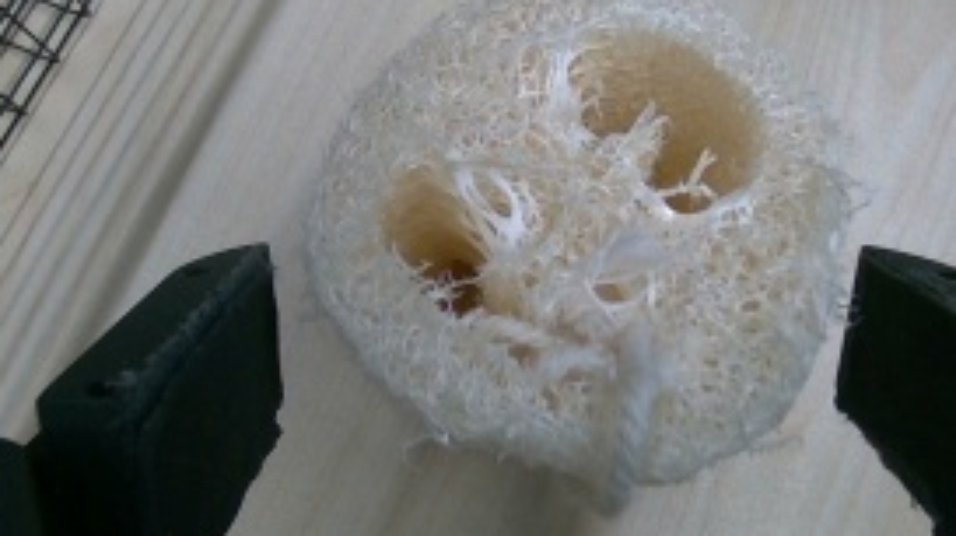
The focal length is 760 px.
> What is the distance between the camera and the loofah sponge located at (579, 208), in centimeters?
8.3 cm.
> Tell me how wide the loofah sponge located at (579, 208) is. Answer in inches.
2.3 in.
